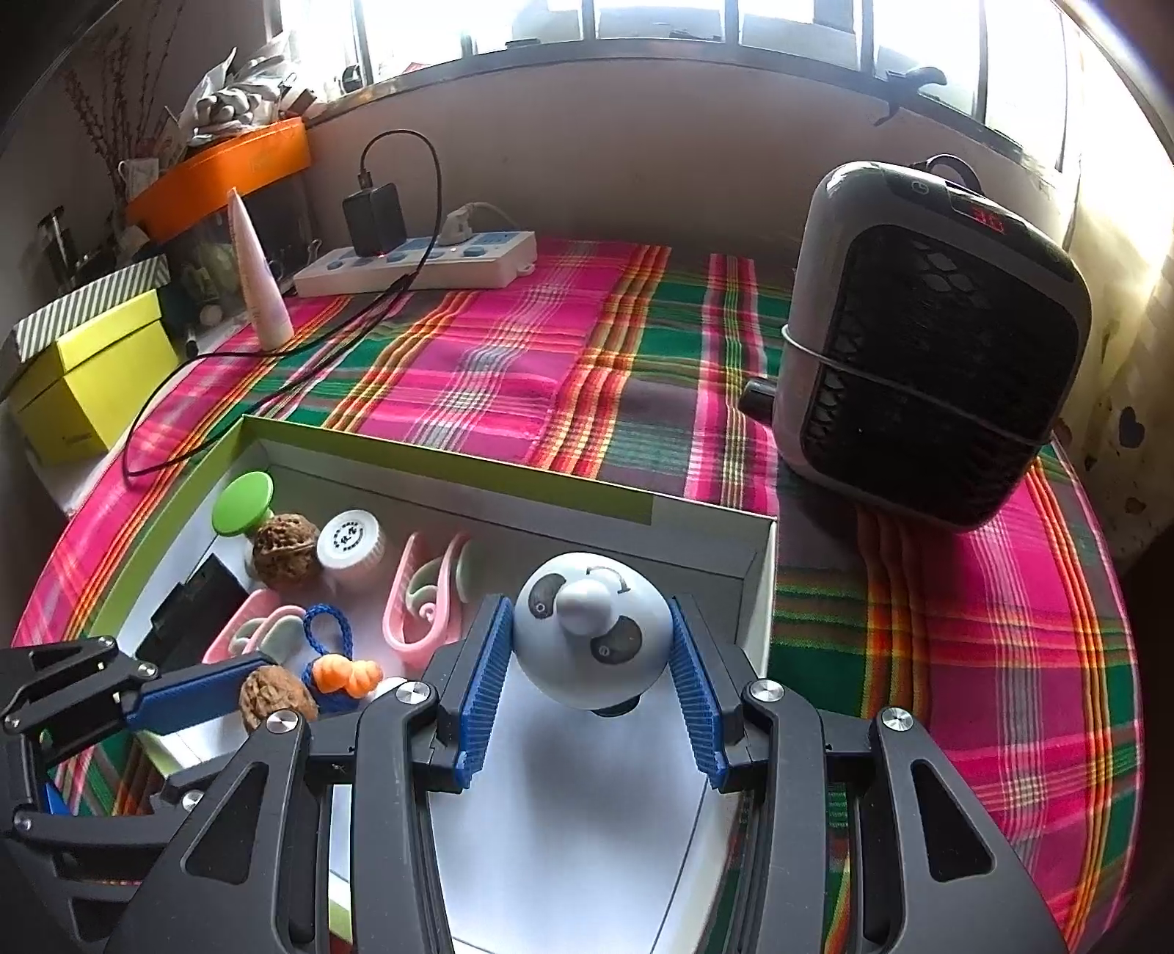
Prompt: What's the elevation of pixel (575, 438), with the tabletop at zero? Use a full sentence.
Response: Relative to the tabletop, the height of pixel (575, 438) is 0.0 inches.

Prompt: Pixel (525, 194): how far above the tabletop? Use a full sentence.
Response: Relative to the tabletop, the height of pixel (525, 194) is 1.6 inches.

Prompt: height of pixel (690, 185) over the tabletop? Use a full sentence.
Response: Relative to the tabletop, the height of pixel (690, 185) is 2.2 inches.

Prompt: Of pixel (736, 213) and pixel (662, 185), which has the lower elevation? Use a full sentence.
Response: Of pixel (736, 213) and pixel (662, 185), pixel (736, 213) is lower.

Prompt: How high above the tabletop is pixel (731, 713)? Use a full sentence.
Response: Relative to the tabletop, the height of pixel (731, 713) is 2.1 inches.

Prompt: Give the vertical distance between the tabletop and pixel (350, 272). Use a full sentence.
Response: Relative to the tabletop, the height of pixel (350, 272) is 0.8 inches.

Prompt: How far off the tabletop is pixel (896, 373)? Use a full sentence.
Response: Pixel (896, 373) is 2.6 inches above the tabletop.

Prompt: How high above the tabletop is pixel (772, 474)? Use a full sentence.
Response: Relative to the tabletop, the height of pixel (772, 474) is 0.0 inches.

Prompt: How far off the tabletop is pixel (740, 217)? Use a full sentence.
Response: Measured up from the tabletop, pixel (740, 217) is at 1.1 inches.

